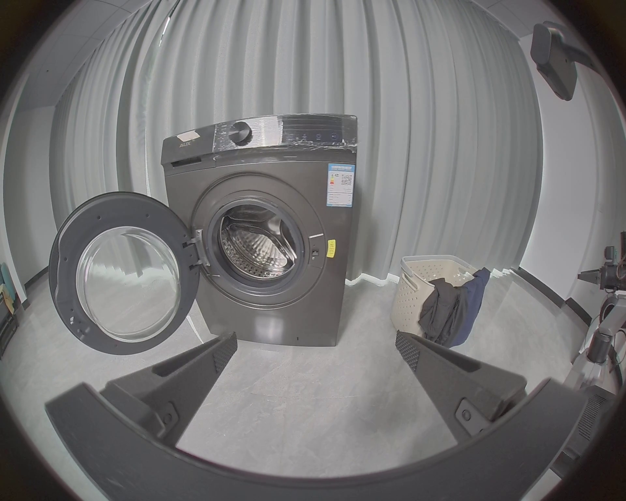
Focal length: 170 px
Estimate the camera's range to the spot at [340, 189].
1: 7.8cm
2: 42.2cm
3: 24.0cm
4: 13.7cm
2
Find the depth of the spot at [307, 300].
1: 57.0cm
2: 30.8cm
1
How far into the scene is the spot at [255, 308], counting from the camera?
1: 115.4cm
2: 59.6cm
3: 30.8cm
2
Give me the depth of the spot at [294, 136].
1: 36.5cm
2: 122.8cm
3: 66.9cm
4: 225.4cm
1
Is the gap between the camera and the spot at [226, 143] smaller than 70cm?
1: Yes
2: No
1
